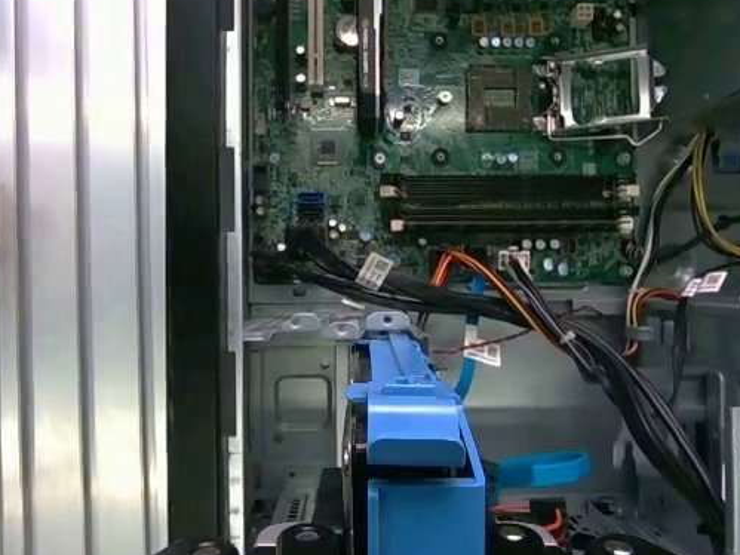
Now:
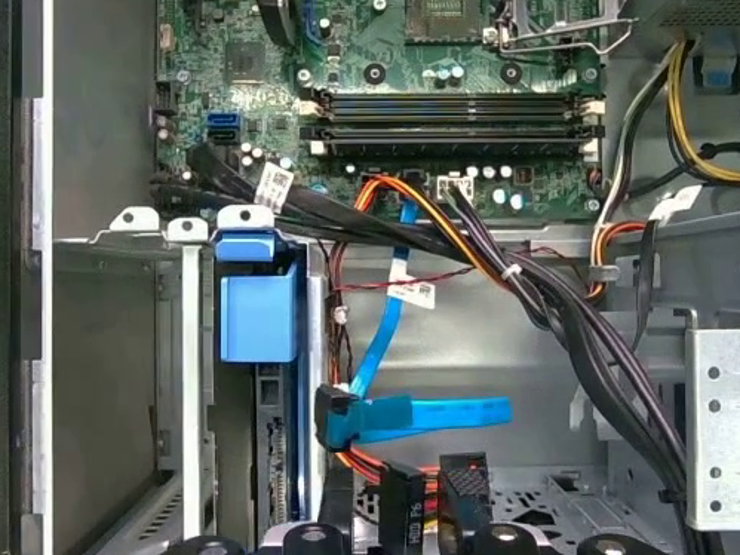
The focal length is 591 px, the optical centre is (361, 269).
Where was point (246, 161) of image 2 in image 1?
[333, 234]
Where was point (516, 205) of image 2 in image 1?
[563, 272]
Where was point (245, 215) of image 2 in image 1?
[387, 320]
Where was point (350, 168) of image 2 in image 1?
[422, 241]
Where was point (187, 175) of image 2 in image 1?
[281, 247]
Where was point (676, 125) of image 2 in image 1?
[700, 206]
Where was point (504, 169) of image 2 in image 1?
[553, 242]
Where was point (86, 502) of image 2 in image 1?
hidden
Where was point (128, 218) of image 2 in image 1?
[295, 322]
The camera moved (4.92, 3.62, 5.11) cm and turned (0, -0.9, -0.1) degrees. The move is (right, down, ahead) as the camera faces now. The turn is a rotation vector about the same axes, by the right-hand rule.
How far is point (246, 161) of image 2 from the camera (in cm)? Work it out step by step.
Same point in image 1: (333, 234)
Lens distortion: small
Without the rotation = (333, 234) rotated by (0, 0.9, 0.1) degrees = (342, 234)
Shift in x = 342 - 246 = 96 px
Pixels from centre = 342 - 361 = -19 px
Depth = (focal length × move right - pixels from centre × move ahead) / shift = (591 × 4.92 - (-19) × 5.11) / 96 = (2907.72 - (-97.09)) / 96 = 3004.81 / 96 = 31.3 cm
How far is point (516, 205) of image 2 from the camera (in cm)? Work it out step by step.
Same point in image 1: (563, 272)
Lens distortion: small
Without the rotation = (563, 272) rotated by (0, 0.9, 0.1) degrees = (573, 272)
Shift in y = 272 - 205 = 67 px
Pixels from centre = 272 - 269 = 3 px
Depth = (focal length × move down - pixels from centre × move ahead) / shift = (591 × 3.62 - 3 × 5.11) / 67 = (2139.42 - 15.33) / 67 = 2124.09 / 67 = 31.7 cm
